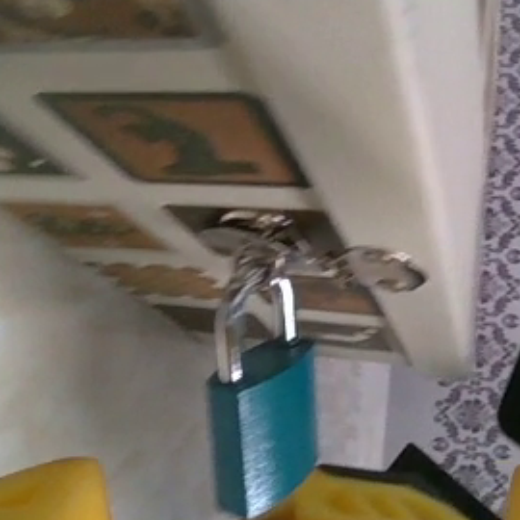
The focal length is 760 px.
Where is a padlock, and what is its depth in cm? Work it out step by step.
Location: (260, 390)
Edges: (255, 274), (267, 511)
Span in pixels = sqrt((267 - 255)**2 + (511 - 274)**2) = 237 px
True span ~ 4.2 cm
Distance = focal length * true span / span in pixels = 760 * 4.2 / 237 = 13.5 cm
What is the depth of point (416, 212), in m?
0.102
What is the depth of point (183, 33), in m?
0.070
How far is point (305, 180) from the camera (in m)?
0.099
